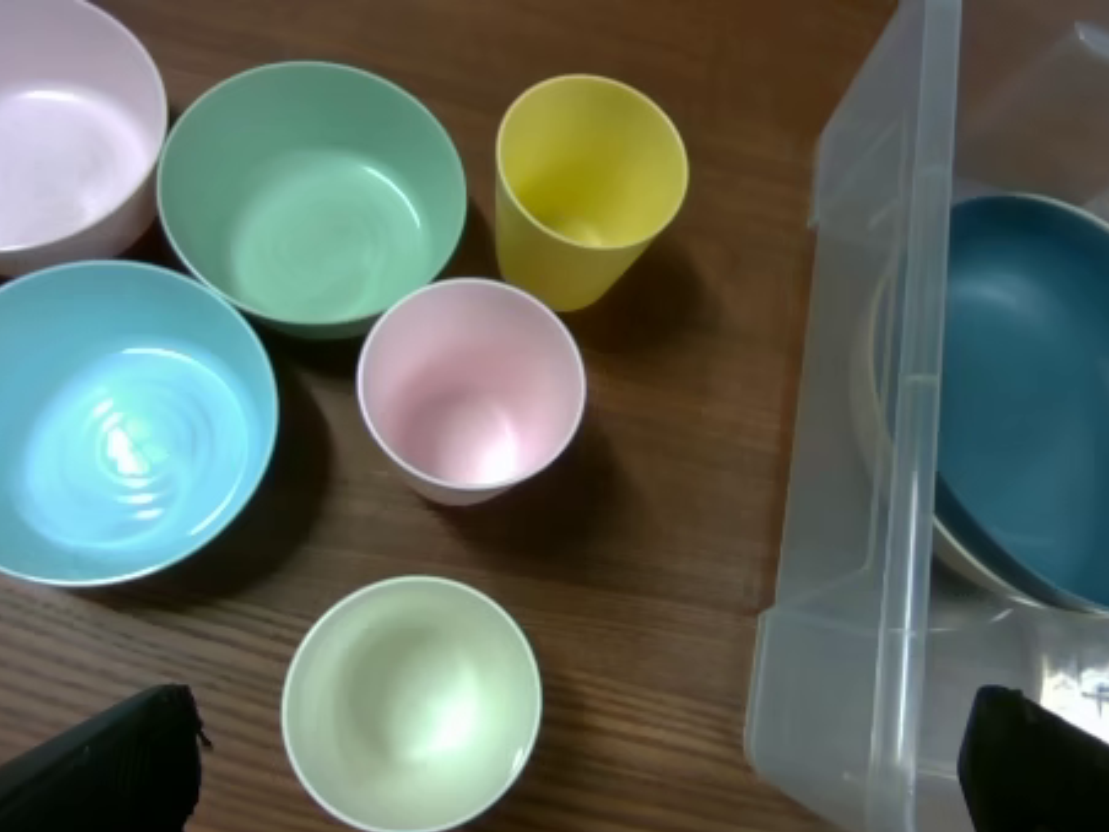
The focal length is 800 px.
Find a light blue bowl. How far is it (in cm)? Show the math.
Location: (89, 420)
Endpoints: (90, 263), (90, 585)
Span in the image = 585 - 263 = 322 px
True span: about 11.8 cm
Depth = focal length * true span / span in the image = 800 * 11.8 / 322 = 29.3 cm
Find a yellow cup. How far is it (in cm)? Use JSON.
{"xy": [592, 158], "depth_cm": 35.4}
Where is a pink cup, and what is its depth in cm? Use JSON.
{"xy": [472, 364], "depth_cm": 33.2}
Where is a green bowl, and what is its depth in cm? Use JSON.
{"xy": [307, 168], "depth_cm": 36.5}
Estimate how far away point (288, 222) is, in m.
0.36
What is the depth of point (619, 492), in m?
0.36
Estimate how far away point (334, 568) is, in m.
0.32
